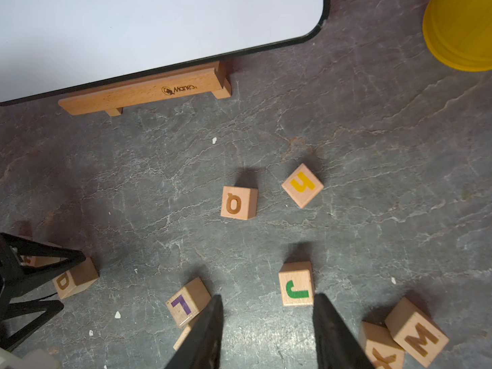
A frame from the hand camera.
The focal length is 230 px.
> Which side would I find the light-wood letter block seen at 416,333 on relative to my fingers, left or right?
right
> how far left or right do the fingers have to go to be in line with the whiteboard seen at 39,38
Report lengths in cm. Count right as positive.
-21
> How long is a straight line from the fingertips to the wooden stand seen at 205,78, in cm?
19
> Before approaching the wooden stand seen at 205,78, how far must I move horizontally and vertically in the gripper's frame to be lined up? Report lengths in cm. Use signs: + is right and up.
-6, 7
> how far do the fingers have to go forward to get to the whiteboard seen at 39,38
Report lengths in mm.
179
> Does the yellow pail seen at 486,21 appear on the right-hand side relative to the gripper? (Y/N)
Y
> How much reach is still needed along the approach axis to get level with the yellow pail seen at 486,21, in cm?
13
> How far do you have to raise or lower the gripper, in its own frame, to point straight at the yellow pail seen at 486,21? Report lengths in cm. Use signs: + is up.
11
